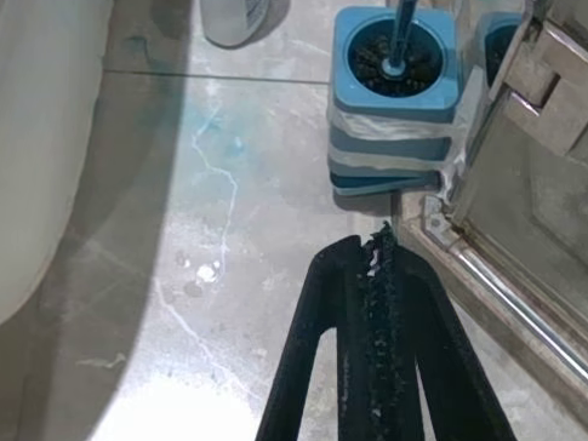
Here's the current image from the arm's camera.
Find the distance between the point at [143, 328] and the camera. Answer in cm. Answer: 73.1
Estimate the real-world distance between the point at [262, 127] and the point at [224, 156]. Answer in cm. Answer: 5.1
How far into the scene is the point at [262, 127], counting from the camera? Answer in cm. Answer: 82.6
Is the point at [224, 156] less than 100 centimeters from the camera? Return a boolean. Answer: true
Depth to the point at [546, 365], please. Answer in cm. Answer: 67.8
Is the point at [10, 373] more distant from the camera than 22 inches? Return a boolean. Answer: true
